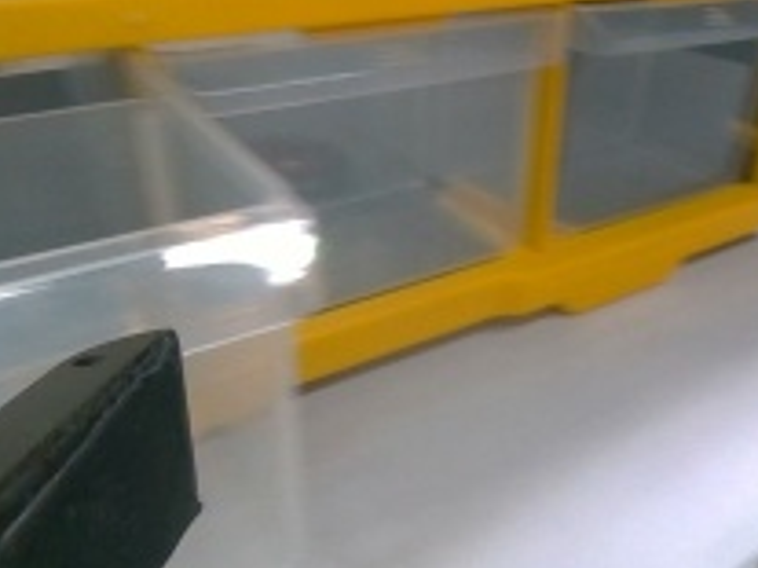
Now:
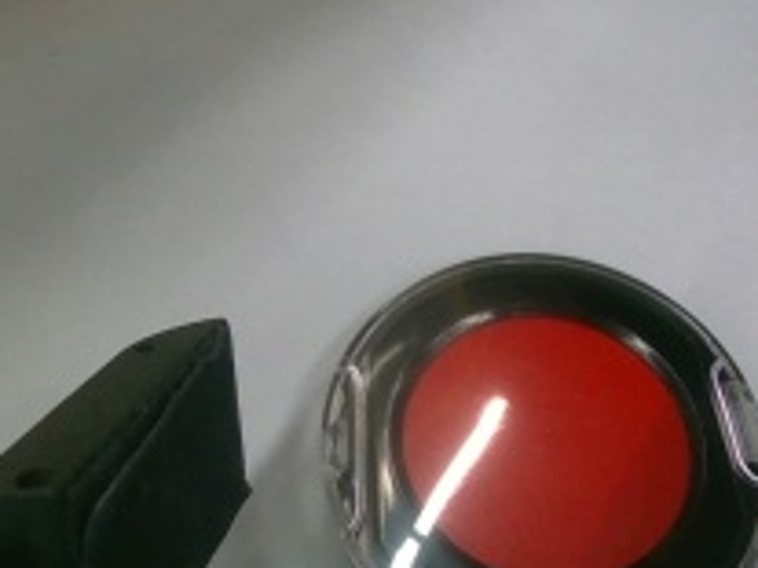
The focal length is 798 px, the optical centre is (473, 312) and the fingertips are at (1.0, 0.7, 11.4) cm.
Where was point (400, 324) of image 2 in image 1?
out of view
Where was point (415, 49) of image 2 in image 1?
out of view
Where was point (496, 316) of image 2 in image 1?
out of view
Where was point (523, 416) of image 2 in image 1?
out of view
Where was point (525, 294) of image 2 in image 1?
out of view
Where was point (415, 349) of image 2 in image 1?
out of view
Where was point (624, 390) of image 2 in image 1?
out of view
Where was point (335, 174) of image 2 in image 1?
[738, 466]
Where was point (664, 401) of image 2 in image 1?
out of view
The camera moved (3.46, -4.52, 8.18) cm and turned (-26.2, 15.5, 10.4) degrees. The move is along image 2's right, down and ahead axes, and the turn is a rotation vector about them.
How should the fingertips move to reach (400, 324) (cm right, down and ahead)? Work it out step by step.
Same point in image 1: out of view, so can't triangulate
Depth by eye ≈ 12.1 cm
Right of the camera = (x - centre x) * depth / focal length = (400 - 473) * 12.1 / 798 = -1.1 cm
Down from the camera = (y - centre y) * depth / focal length = (324 - 312) * 12.1 / 798 = 0.2 cm
From the fingertips = (right, down, depth) - fingertips = (-1.1, 0.2, 12.1) - (1.0, 0.7, 11.4) = (-2.1, -0.5, 0.7) cm
Is that point where the fingertips would close? maybe
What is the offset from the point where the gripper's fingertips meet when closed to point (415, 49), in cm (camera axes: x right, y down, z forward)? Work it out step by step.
Same point in image 1: out of view, so can't triangulate
Depth by eye ≈ 16.6 cm
Right of the camera = (x - centre x) * depth / focal length = (415 - 473) * 16.6 / 798 = -1.2 cm
Down from the camera = (y - centre y) * depth / focal length = (49 - 312) * 16.6 / 798 = -5.5 cm
From the fingertips = (right, down, depth) - fingertips = (-1.2, -5.5, 16.6) - (1.0, 0.7, 11.4) = (-2.2, -6.2, 5.2) cm
Is that point where the fingertips would close? no
